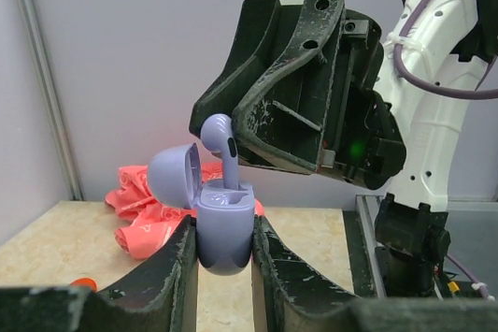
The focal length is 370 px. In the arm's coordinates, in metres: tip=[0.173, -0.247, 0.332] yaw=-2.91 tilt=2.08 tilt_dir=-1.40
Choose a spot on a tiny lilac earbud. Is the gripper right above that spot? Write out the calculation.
Tiny lilac earbud: at (216, 130)
Going straight down, the gripper lands at: (226, 225)
Error right in the picture ≈ 0.001 m
Error up in the picture ≈ 0.005 m
Picture right, in the arm's axes = (cos(yaw), sin(yaw)) = (cos(-2.91), sin(-2.91)) = (-0.973, -0.230)
Picture up, in the arm's axes = (-sin(yaw), cos(yaw)) = (0.230, -0.973)
Move = error right * picture right + error up * picture up = 0.001 * (-0.973, -0.230) + 0.005 * (0.230, -0.973) = (0.000, -0.005) m
Goal = tip + move = (0.173, -0.247) + (0.000, -0.005) = (0.173, -0.252) m
Distance to move = sqrt(0.000^2 + (-0.005)^2) = 0.005 m
Lined up (within 0.02 m)? 0.005 < 0.02, so yes
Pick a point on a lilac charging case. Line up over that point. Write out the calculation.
Lilac charging case: at (224, 209)
Going straight down, the gripper lands at: (226, 225)
Error right in the picture ≈ 0.002 m
Error up in the picture ≈ -0.026 m, ignoring height (the point only appears above the landing spot because of the viewpoint)
Picture right, in the arm's axes = (cos(yaw), sin(yaw)) = (cos(-2.91), sin(-2.91)) = (-0.973, -0.230)
Picture up, in the arm's axes = (-sin(yaw), cos(yaw)) = (0.230, -0.973)
Move = error right * picture right + error up * picture up = 0.002 * (-0.973, -0.230) + (-0.026) * (0.230, -0.973) = (-0.008, 0.025) m
Goal = tip + move = (0.173, -0.247) + (-0.008, 0.025) = (0.165, -0.222) m
Distance to move = sqrt((-0.008)^2 + 0.025^2) = 0.026 m
Lined up before moving (within 0.02 m)? 0.026 >= 0.02, so no
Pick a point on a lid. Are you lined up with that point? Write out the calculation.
Lid: at (175, 181)
Going straight down, the gripper lands at: (226, 225)
Error right in the picture ≈ -0.013 m
Error up in the picture ≈ -0.021 m, ignoring height (the point only appears above the landing spot because of the viewpoint)
Picture right, in the arm's axes = (cos(yaw), sin(yaw)) = (cos(-2.91), sin(-2.91)) = (-0.973, -0.230)
Picture up, in the arm's axes = (-sin(yaw), cos(yaw)) = (0.230, -0.973)
Move = error right * picture right + error up * picture up = -0.013 * (-0.973, -0.230) + (-0.021) * (0.230, -0.973) = (0.008, 0.023) m
Goal = tip + move = (0.173, -0.247) + (0.008, 0.023) = (0.181, -0.224) m
Distance to move = sqrt(0.008^2 + 0.023^2) = 0.024 m
Lined up (within 0.02 m)? 0.024 >= 0.02, so no
